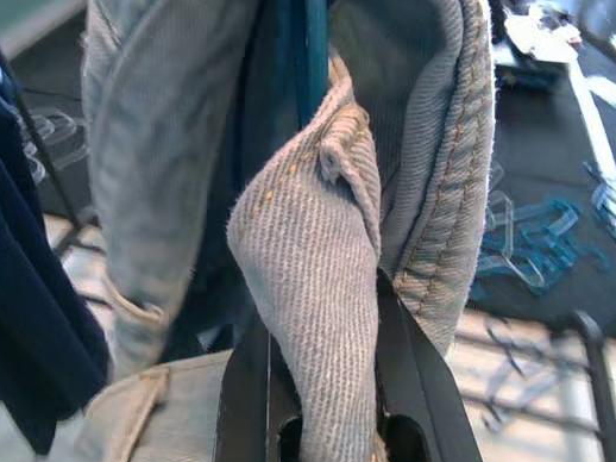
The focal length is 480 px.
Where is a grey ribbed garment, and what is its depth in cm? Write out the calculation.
Pixel: (302, 230)
Endpoints: (247, 282), (374, 275)
Size in the image = √((374 - 247)² + (282 - 275)²) = 127 px
Actual size ≈ 1.8 cm
Depth = focal length × actual size / size in the image = 480 × 1.8 / 127 = 6.8 cm
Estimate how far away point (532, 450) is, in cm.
74.8
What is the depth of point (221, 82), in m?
0.127
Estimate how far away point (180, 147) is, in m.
0.139
